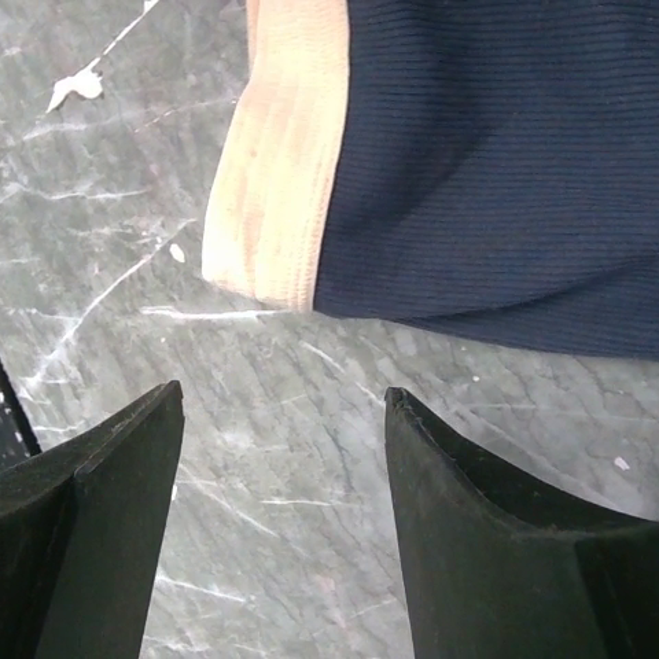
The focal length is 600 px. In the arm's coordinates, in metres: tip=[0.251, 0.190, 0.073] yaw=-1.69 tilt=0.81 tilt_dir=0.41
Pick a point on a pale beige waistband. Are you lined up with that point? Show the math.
Pale beige waistband: pixel (284, 136)
Spot straight below the gripper: (375, 347)
Error right in the image: about -0.017 m
Error up in the image: about 0.067 m
Image right, in the arm's axes = (cos(yaw), sin(yaw)) = (cos(-1.69), sin(-1.69)) = (-0.119, -0.993)
Image up, in the arm's axes = (-sin(yaw), cos(yaw)) = (0.993, -0.119)
Move = error right * image right + error up * image up = -0.017 * (-0.119, -0.993) + 0.067 * (0.993, -0.119) = (0.069, 0.009) m
Target = tip + move = (0.251, 0.190) + (0.069, 0.009) = (0.320, 0.199) m
Distance to move = sqrt(0.069^2 + 0.009^2) = 0.070 m
Lined up (within 0.02 m)? 0.070 >= 0.02, so no
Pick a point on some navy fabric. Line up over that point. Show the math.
Navy fabric: pixel (604, 192)
Spot straight below the gripper: (375, 347)
Error right in the image: about 0.067 m
Error up in the image: about 0.051 m
Image right, in the arm's axes = (cos(yaw), sin(yaw)) = (cos(-1.69), sin(-1.69)) = (-0.119, -0.993)
Image up, in the arm's axes = (-sin(yaw), cos(yaw)) = (0.993, -0.119)
Move = error right * image right + error up * image up = 0.067 * (-0.119, -0.993) + 0.051 * (0.993, -0.119) = (0.043, -0.073) m
Target = tip + move = (0.251, 0.190) + (0.043, -0.073) = (0.294, 0.117) m
Distance to move = sqrt(0.043^2 + (-0.073)^2) = 0.085 m
Lined up before moving (within 0.02 m)? 0.085 >= 0.02, so no
